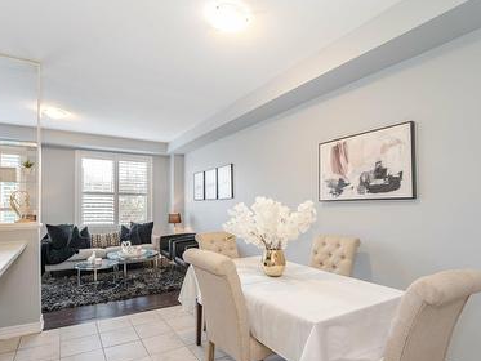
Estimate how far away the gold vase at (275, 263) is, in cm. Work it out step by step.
Edge pixels: (274, 248), (274, 277)
True span ≈ 20.2 cm
Span in pixels = 277 − 248 = 29 px
Focal length ≈ 280 px
Depth = focal length × true span / span in pixels = 280 × 20.2 / 29 = 195.0 cm
